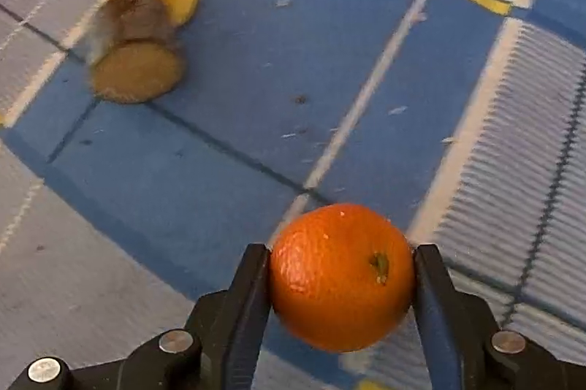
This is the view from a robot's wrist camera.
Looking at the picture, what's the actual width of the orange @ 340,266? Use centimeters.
3.5 cm
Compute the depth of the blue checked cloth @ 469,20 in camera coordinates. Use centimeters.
17.7 cm
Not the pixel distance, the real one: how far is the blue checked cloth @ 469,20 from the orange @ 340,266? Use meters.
0.122 m
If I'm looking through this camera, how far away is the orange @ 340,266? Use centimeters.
10.0 cm
